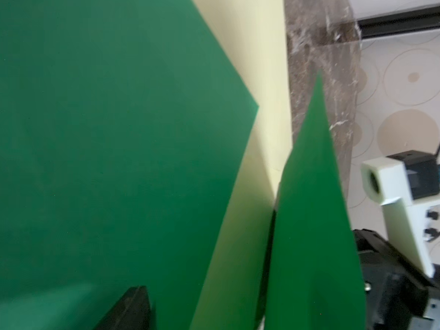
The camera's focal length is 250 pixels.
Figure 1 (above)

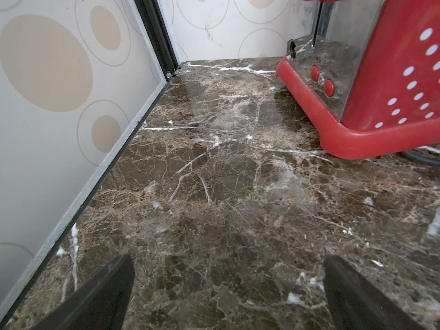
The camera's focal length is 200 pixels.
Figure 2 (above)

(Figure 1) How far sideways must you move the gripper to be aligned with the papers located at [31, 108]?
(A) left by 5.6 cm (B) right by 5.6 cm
(A)

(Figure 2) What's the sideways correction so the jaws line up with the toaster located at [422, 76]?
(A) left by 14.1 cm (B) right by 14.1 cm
(B)

